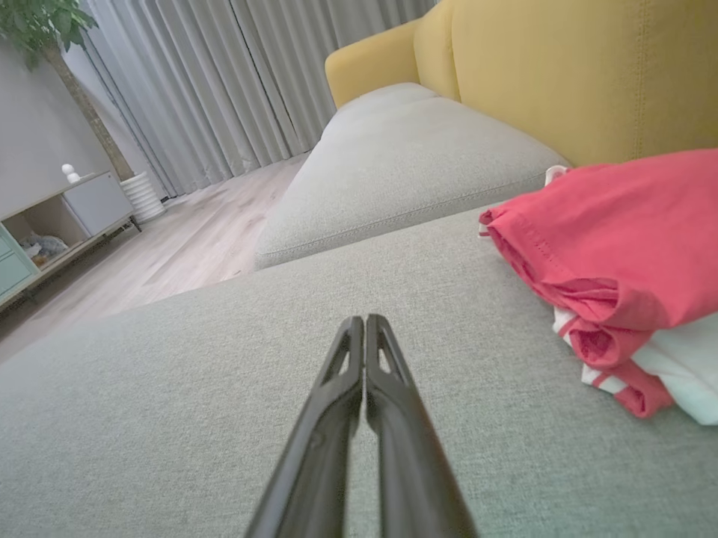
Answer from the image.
depth of the potted plant @ (31,29)
Report lengths in centimetres. No need to be exact. Say it as you would aloud.
Answer:
Two hundred forty-five centimetres.
How far into the scene is the garment @ (673,253), counting from the camera, in centimetres? No need to be exact. Say it as you would aloud.
Answer:
Sixteen centimetres.
How far is the garment @ (673,253) away from the potted plant @ (31,29), in centimetres? No need to be exact. Say it as you would aloud.
Answer:
Three hundred sixty-two centimetres.
Depth to the spot at pixel (130,273), please. Report lengths in centimetres. No need to be exact. Say it as you would aloud.
Answer:
Two hundred one centimetres.
For the spot at pixel (58,308) and the spot at pixel (421,129), how much farther from the camera is the first, in centimetres? No need to be exact. Say it as you would aloud.
Answer:
Ninety-nine centimetres.
Distance of the spot at pixel (594,433) from the lens, in centimetres? No need to be exact. Say it as you would aloud.
Answer:
Fifteen centimetres.
Going by depth from the camera, is the spot at pixel (572,448) the nearer one relative to the spot at pixel (188,223)?
Answer:
Yes.
